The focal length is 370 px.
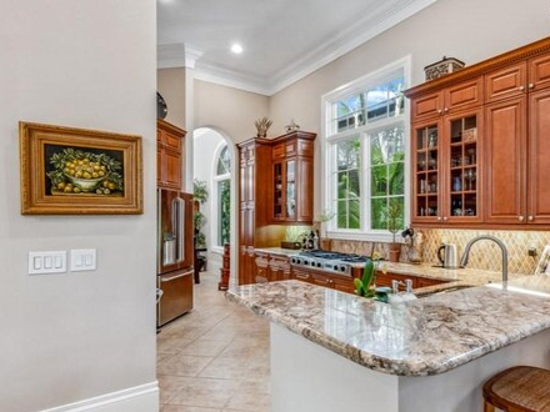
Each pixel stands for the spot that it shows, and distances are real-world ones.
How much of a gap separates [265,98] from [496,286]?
5914 mm

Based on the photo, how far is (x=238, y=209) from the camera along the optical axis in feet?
22.8

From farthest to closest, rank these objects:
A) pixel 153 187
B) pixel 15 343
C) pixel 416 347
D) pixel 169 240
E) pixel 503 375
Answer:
pixel 169 240 > pixel 153 187 > pixel 15 343 > pixel 503 375 > pixel 416 347

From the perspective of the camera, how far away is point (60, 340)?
7.29 feet

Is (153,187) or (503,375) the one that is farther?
(153,187)

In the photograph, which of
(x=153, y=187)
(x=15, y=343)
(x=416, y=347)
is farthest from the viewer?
(x=153, y=187)

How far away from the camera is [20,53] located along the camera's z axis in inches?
85.2

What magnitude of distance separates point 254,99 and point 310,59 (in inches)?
59.1

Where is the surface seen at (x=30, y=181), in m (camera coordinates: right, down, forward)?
(-1.30, -0.13, 2.16)

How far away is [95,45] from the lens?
2.35 metres

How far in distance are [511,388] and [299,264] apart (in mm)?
3593

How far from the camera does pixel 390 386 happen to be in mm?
1152

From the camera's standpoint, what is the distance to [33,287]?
2.17m

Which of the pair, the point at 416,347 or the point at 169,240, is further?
the point at 169,240

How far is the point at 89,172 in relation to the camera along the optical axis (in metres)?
2.30

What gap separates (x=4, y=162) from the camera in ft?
7.02

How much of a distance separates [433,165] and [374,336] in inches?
113

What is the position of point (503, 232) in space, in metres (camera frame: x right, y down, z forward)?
(2.10, 0.25, 3.19)

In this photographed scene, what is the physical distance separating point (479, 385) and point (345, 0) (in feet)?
14.3

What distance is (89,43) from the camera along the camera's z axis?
2329mm

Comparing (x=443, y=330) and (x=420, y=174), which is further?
(x=420, y=174)

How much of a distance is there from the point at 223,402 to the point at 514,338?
7.54 ft

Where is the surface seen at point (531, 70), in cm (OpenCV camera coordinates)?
(200, -105, 271)
